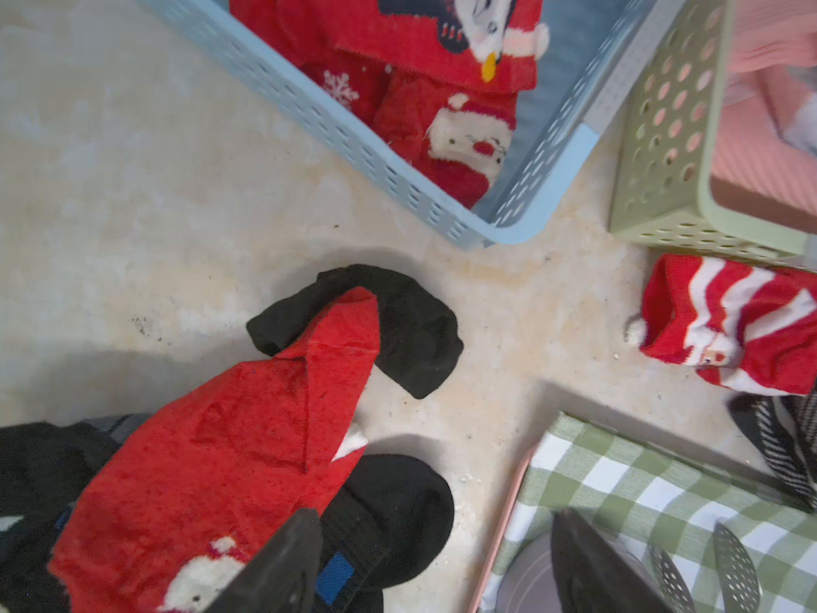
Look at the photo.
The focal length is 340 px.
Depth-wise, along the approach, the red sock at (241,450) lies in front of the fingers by 71 millimetres.
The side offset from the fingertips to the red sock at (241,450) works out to 97 millimetres to the left.
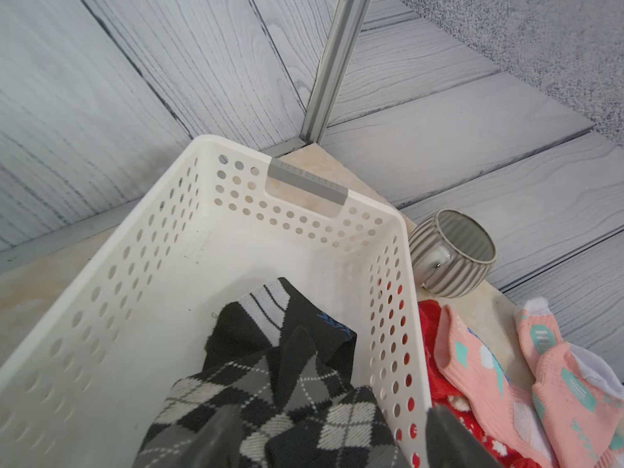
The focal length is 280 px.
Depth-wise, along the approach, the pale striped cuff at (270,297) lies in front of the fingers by 128 millimetres.
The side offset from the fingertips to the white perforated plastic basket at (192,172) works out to 112 millimetres to the left.
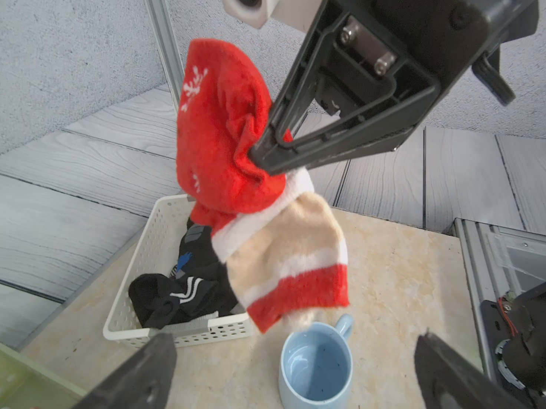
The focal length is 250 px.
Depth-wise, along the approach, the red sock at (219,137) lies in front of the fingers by 50 millimetres.
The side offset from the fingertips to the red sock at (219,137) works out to 31 millimetres to the left.
